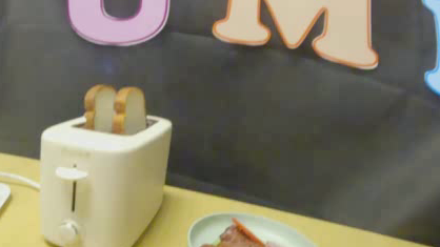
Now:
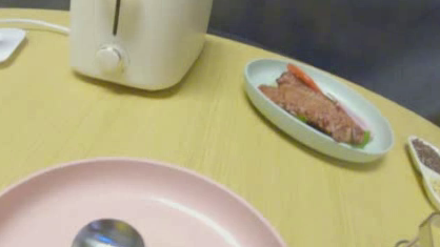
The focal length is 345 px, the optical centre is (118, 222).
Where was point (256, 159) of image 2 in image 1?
out of view
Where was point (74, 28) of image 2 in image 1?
[42, 201]
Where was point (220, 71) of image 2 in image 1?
[172, 230]
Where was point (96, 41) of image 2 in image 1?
[58, 217]
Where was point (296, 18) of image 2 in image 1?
[249, 162]
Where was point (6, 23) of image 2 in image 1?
out of view
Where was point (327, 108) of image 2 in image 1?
out of view
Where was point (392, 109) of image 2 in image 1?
[339, 237]
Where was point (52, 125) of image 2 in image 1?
out of view
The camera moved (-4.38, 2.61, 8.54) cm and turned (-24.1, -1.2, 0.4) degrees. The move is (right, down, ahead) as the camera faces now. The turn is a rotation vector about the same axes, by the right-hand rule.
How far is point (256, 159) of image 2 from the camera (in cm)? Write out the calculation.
Same point in image 1: out of view, so can't triangulate
Depth ≈ 29.7 cm
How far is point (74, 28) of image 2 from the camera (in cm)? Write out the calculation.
Same point in image 1: (42, 201)
Lens distortion: too large to triangulate
Depth ≈ 30.5 cm
